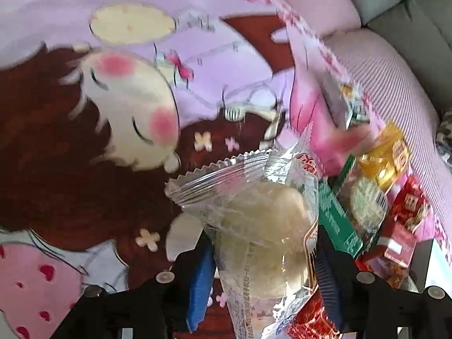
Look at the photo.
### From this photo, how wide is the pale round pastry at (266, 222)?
Around 3.7 cm across.

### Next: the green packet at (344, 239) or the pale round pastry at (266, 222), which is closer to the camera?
the pale round pastry

